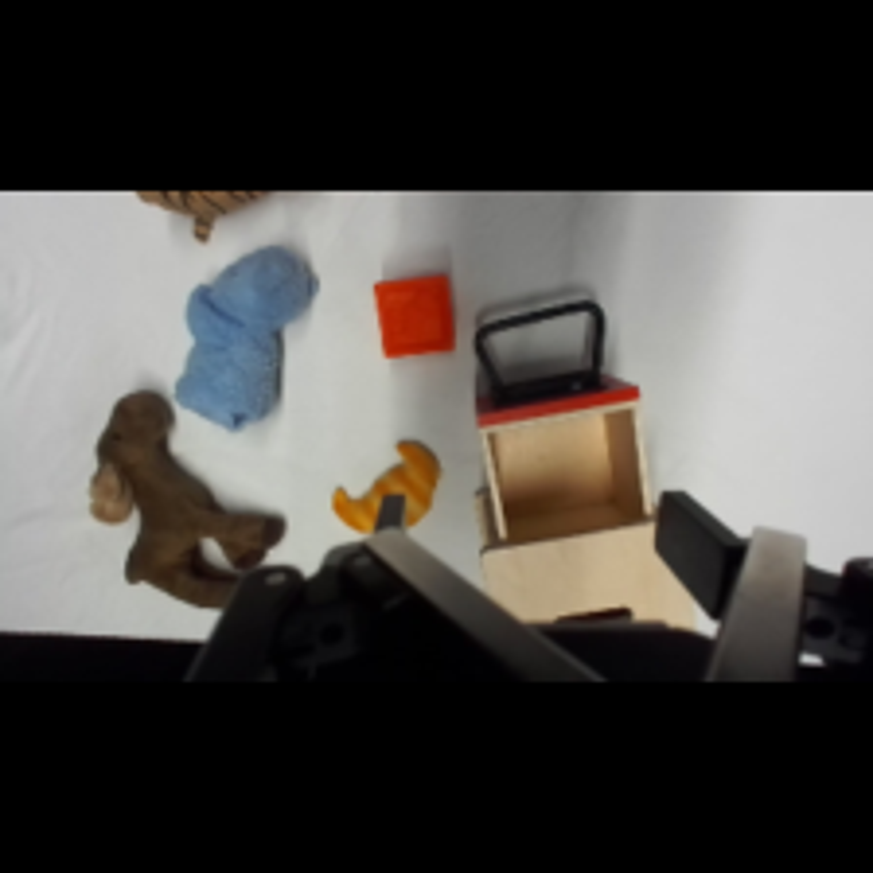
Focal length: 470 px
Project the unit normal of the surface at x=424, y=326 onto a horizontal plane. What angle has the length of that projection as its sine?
3 degrees
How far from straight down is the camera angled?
18 degrees
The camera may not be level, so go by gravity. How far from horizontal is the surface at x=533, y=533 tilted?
79 degrees
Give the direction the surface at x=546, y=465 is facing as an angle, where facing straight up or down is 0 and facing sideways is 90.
3 degrees
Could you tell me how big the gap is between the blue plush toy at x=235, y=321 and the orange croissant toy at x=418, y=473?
104 mm
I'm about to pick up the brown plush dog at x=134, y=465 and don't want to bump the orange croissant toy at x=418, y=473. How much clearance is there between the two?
60 mm
